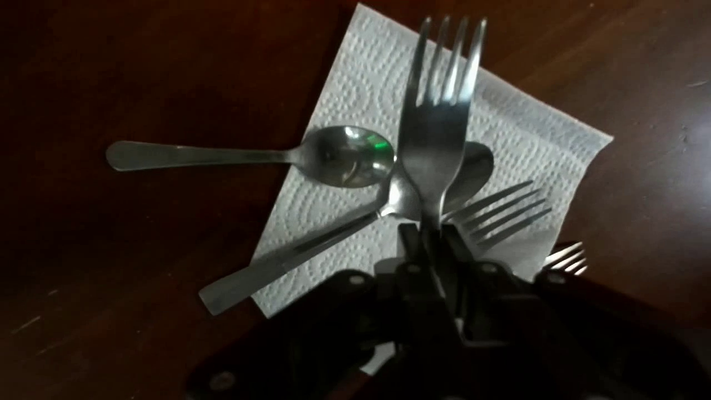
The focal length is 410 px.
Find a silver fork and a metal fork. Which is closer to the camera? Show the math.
Silver fork: pixel (433, 121), depth ≈ 15.1 cm
Metal fork: pixel (566, 260), depth ≈ 22.9 cm
Depths: 15.1 < 22.9
Closer: silver fork
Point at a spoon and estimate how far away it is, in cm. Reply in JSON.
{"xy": [344, 154], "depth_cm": 19.6}
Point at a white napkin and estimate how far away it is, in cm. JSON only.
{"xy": [544, 145], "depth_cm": 21.2}
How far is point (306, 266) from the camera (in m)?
0.207
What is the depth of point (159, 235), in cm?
19.9
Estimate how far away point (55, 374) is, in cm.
20.4
